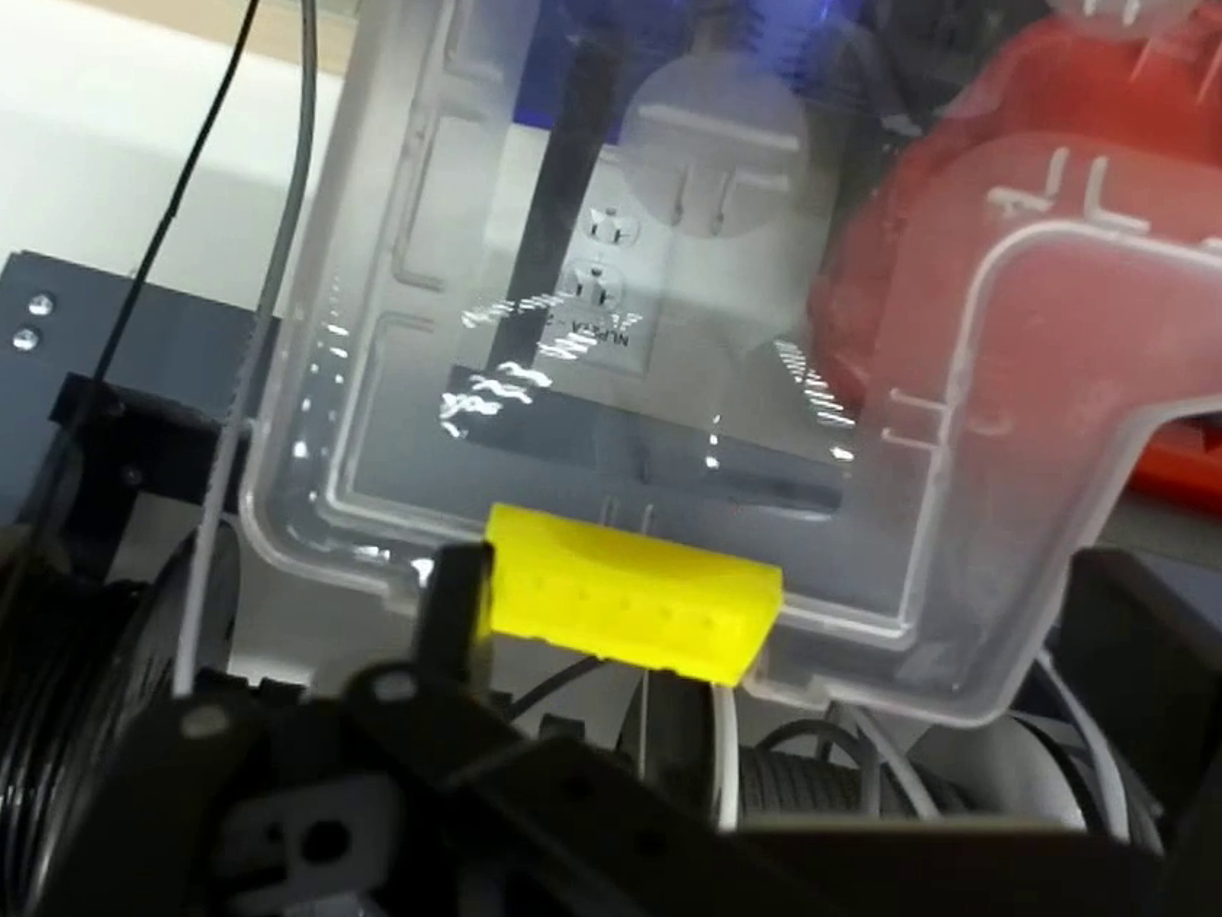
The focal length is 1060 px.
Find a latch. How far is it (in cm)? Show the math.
Pixel: (634, 594)
Edges: (612, 660), (641, 536)
Size in the image = sqrt((641 - 612)**2 + (660 - 536)**2) = 127 px
Real size ~ 2.2 cm
Distance from the camera = focal length * real size / size in the image = 1060 * 2.2 / 127 = 18.4 cm
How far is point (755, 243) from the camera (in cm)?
20.5
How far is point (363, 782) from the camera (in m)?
0.110
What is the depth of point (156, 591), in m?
0.295
